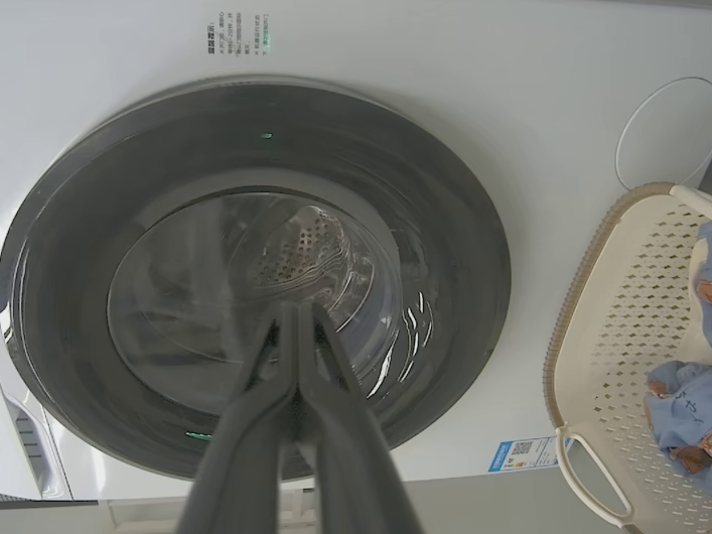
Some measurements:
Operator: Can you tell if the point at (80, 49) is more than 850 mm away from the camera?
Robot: No.
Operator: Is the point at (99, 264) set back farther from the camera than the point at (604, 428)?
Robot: No.
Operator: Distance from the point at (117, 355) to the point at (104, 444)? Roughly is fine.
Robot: 111 mm.
